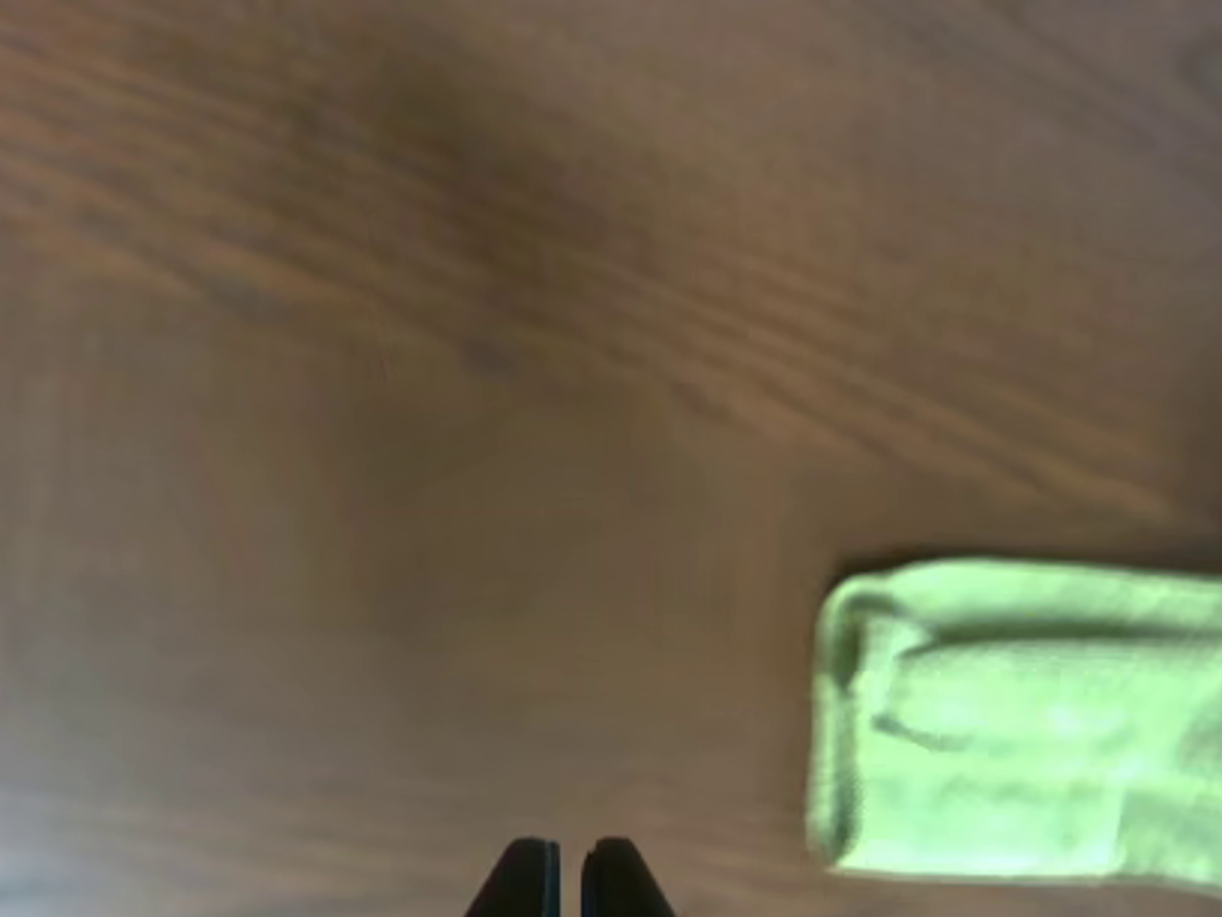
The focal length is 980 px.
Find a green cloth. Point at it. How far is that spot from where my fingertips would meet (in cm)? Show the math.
Where the fingertips would meet: pixel (555, 887), depth ≈ 9.5 cm
Green cloth: pixel (1100, 723), depth ≈ 43.2 cm
Forward = object depth − fingertip depth = 43.2 − 9.5 = 33.7 cm
Right of the fingertips ≈ 24.0 cm
Down from the fingertips ≈ 4.7 cm
Straight-line distance = √(forward² + right² + down²) = √(33.7² + 24.0² + 4.7²) = 41.6 cm
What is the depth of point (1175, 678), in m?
0.436
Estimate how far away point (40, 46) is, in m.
0.298
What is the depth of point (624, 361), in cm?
36.6
